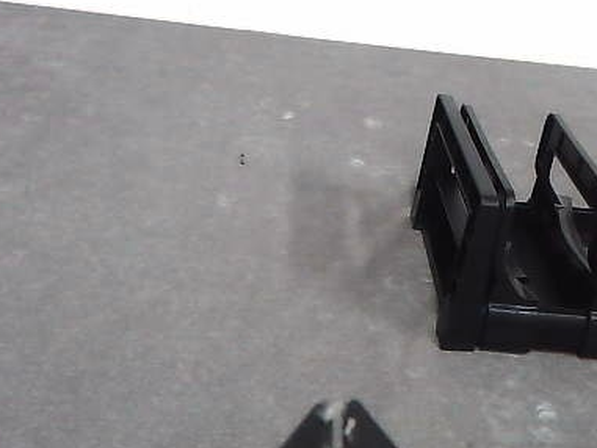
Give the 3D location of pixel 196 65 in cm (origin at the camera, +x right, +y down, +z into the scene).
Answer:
(-8.5, -13.4, 61.3)

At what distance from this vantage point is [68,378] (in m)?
0.287

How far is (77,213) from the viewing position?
394mm

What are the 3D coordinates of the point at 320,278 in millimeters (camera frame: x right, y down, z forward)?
(11, 28, 361)

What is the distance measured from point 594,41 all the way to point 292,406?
593 millimetres

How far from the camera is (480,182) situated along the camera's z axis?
11.63 inches

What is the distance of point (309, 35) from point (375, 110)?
18.6cm

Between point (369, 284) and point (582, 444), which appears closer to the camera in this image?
point (582, 444)

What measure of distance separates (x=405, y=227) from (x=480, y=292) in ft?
0.366

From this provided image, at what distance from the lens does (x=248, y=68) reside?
0.622 m

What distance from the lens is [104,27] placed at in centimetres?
67.6

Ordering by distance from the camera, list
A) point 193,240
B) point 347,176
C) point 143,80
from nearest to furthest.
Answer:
point 193,240 < point 347,176 < point 143,80

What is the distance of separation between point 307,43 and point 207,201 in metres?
0.329

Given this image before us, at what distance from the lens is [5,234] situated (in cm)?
37.0

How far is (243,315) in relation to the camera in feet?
1.084

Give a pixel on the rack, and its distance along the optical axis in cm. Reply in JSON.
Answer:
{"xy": [577, 271], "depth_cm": 34.4}

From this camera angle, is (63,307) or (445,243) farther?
(445,243)

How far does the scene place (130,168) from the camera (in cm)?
44.5
